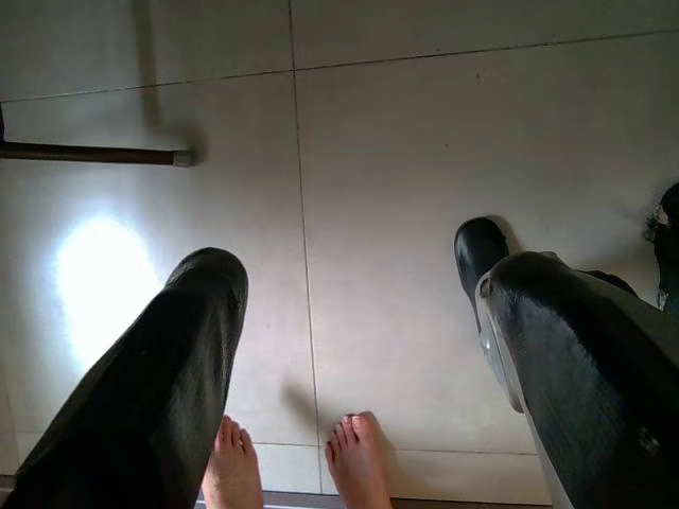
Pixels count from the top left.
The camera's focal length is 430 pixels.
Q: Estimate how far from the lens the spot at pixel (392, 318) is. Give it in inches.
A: About 26.0 inches from the camera.
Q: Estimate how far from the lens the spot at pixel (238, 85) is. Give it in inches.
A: About 25.5 inches from the camera.
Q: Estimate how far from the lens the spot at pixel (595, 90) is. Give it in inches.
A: About 22.3 inches from the camera.
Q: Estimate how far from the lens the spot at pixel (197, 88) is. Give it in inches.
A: About 25.9 inches from the camera.
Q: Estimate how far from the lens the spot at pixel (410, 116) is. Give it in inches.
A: About 24.1 inches from the camera.
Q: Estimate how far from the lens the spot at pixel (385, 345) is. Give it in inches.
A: About 26.4 inches from the camera.
